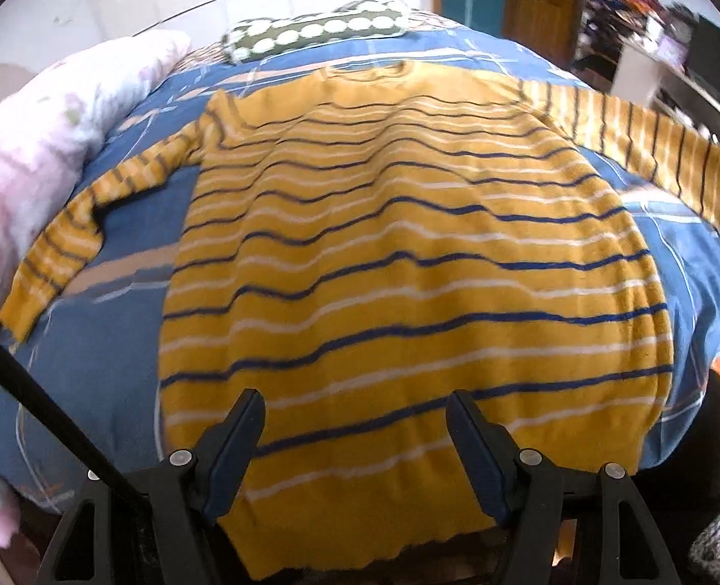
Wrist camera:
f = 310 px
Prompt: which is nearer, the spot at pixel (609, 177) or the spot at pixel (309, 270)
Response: In this photo, of the spot at pixel (609, 177) and the spot at pixel (309, 270), the one closer to the camera is the spot at pixel (309, 270).

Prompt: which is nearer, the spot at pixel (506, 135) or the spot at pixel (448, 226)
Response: In this photo, of the spot at pixel (506, 135) and the spot at pixel (448, 226), the one closer to the camera is the spot at pixel (448, 226).

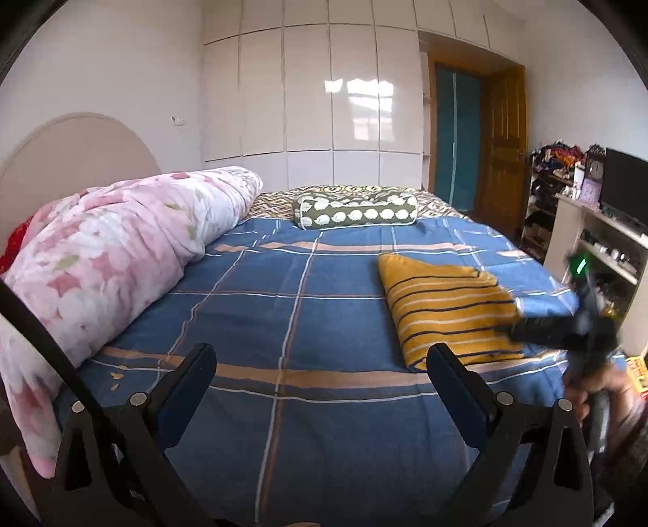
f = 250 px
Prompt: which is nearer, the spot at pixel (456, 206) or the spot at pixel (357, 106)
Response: In this photo, of the spot at pixel (456, 206) and the spot at pixel (357, 106), the one closer to the camera is the spot at pixel (357, 106).

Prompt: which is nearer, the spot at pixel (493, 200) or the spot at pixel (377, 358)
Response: In this photo, of the spot at pixel (493, 200) and the spot at pixel (377, 358), the one closer to the camera is the spot at pixel (377, 358).

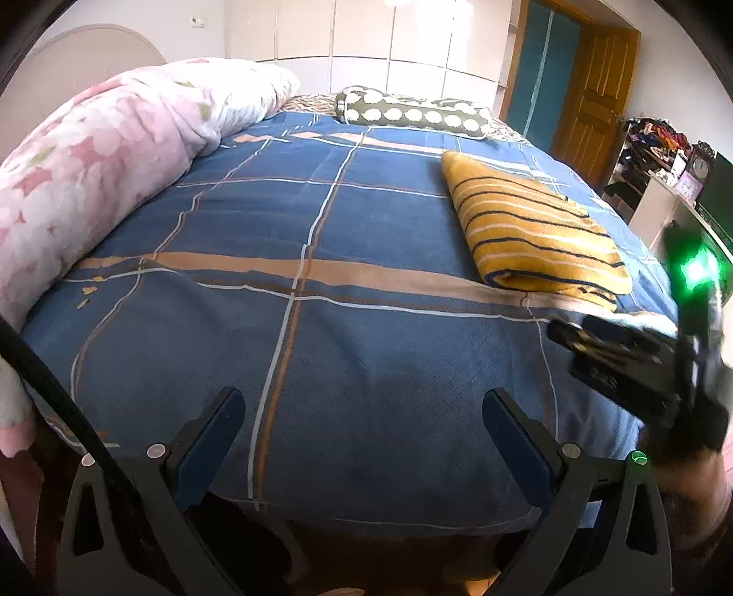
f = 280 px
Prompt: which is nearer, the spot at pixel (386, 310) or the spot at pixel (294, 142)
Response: In this photo, of the spot at pixel (386, 310) and the spot at pixel (294, 142), the one closer to the camera is the spot at pixel (386, 310).

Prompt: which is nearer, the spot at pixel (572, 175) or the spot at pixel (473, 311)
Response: In this photo, of the spot at pixel (572, 175) and the spot at pixel (473, 311), the one closer to the camera is the spot at pixel (473, 311).

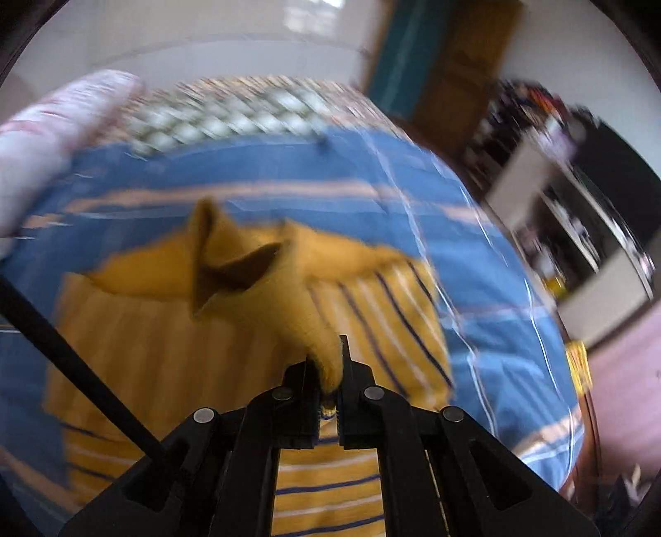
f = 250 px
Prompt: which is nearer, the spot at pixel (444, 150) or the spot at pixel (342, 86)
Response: In this photo, of the spot at pixel (444, 150) and the spot at pixel (342, 86), the one closer to the camera is the spot at pixel (342, 86).

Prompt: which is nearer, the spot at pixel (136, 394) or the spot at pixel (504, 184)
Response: In this photo, of the spot at pixel (136, 394) and the spot at pixel (504, 184), the one closer to the camera is the spot at pixel (136, 394).

